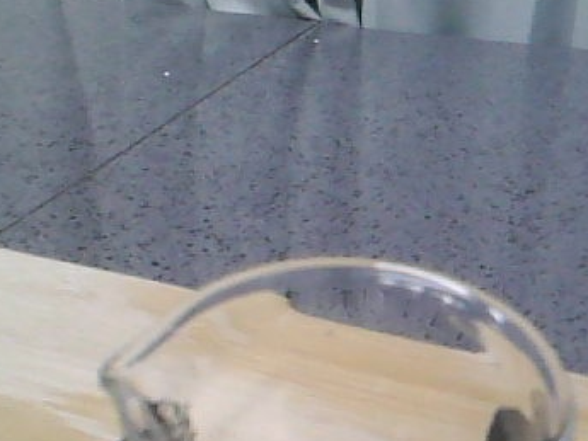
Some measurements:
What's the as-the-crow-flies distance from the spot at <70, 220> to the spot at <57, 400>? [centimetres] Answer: Approximately 12.7 centimetres.
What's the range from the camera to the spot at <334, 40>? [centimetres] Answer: The depth is 51.1 centimetres.
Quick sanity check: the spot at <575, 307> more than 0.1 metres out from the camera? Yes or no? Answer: Yes.
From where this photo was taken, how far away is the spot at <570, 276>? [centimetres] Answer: It's about 26.1 centimetres away.
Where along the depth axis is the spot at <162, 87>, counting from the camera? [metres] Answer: I'd estimate 0.434 metres.
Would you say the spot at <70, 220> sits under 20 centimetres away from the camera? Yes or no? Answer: No.
